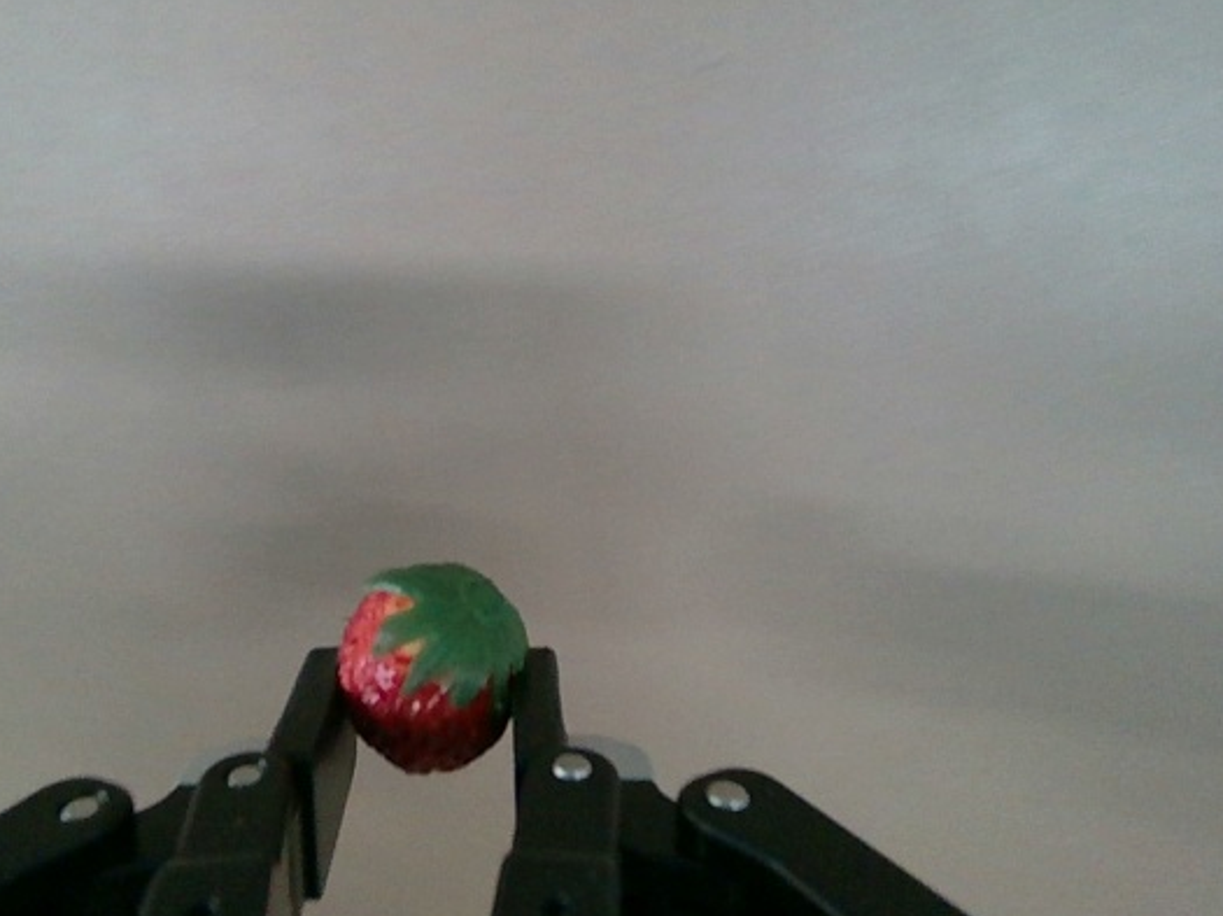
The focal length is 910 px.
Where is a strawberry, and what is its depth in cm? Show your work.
Pixel: (434, 642)
Edges: (400, 764), (457, 565)
Apparent size = √((457 - 400)² + (764 - 565)²) = 207 px
Physical size ≈ 3.1 cm
Depth = focal length × physical size / apparent size = 910 × 3.1 / 207 = 13.6 cm
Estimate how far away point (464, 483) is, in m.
0.275
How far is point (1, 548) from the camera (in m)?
0.316
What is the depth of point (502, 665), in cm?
13.8
